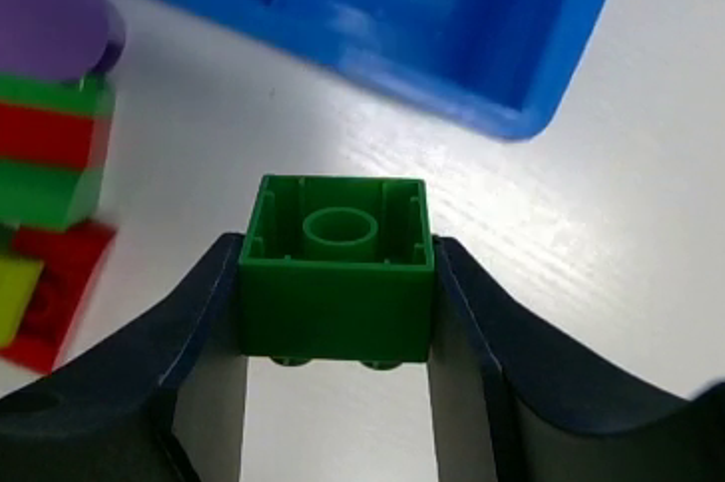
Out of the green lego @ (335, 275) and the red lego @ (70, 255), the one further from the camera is the red lego.
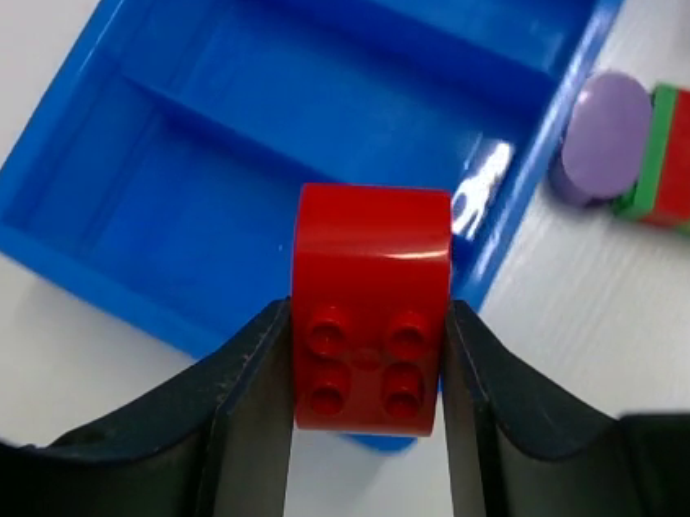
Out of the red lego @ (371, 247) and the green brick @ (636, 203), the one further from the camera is the green brick.
